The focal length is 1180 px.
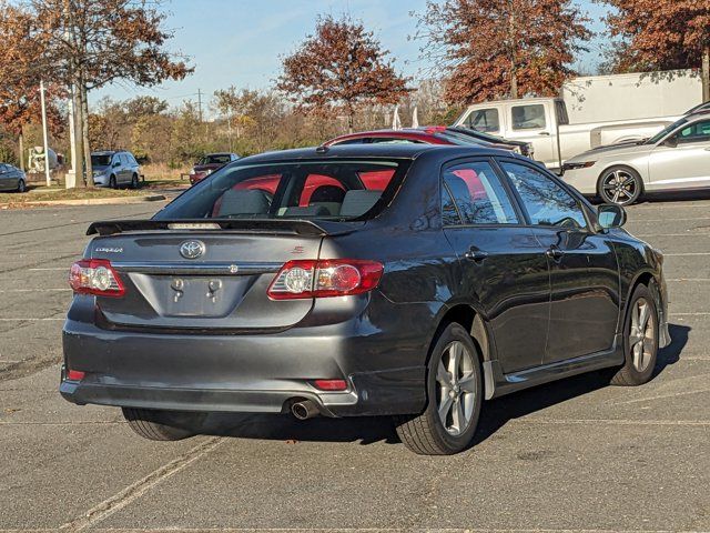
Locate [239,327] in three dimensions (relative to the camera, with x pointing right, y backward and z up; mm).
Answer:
(-528, -5375, -276)

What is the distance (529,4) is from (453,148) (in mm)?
33339

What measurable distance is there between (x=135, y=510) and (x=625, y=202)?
17553mm

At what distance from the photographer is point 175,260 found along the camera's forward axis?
18.1ft

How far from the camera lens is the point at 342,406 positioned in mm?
5293

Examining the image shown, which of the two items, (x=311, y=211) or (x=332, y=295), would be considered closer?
(x=332, y=295)

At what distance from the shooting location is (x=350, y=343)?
17.2 feet

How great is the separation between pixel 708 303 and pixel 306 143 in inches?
2072

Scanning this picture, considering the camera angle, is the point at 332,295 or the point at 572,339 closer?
the point at 332,295

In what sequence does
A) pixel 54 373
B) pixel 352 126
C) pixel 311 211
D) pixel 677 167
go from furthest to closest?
1. pixel 352 126
2. pixel 677 167
3. pixel 54 373
4. pixel 311 211

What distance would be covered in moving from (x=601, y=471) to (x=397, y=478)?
97 centimetres

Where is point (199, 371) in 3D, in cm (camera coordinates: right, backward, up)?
(-72, -543, -48)

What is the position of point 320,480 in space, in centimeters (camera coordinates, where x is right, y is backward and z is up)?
(-17, -557, -101)

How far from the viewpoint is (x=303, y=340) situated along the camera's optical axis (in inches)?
207

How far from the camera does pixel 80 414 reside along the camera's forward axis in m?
7.37

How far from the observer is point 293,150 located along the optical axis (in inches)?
275

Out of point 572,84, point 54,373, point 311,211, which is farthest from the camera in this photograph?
point 572,84

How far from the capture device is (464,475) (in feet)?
18.3

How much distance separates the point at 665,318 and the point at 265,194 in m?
3.10

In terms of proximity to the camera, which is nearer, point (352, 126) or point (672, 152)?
point (672, 152)

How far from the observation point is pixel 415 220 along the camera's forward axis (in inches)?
230

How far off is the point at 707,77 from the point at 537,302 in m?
30.5

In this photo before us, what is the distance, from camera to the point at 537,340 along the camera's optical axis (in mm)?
6562
